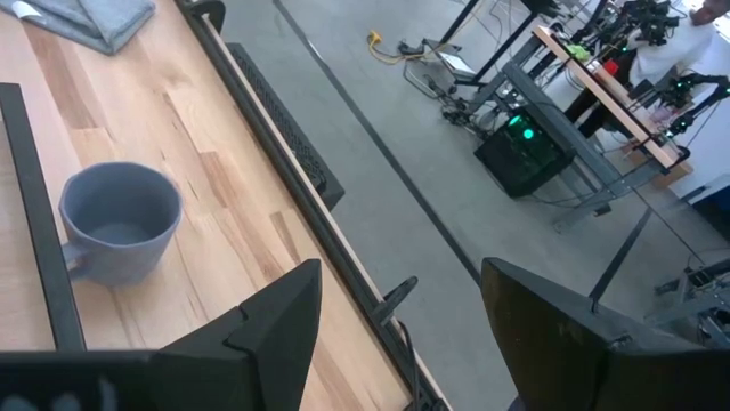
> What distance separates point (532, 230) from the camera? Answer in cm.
253.2 centimeters.
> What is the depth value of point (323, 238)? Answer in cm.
Its depth is about 51.4 centimeters.
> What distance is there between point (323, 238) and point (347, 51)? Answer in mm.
That's roughly 2410 millimeters.
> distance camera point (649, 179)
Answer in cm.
Roughly 232.0 centimeters.
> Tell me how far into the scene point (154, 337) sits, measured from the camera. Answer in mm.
It's 352 millimeters away.
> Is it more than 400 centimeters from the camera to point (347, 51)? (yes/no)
No.
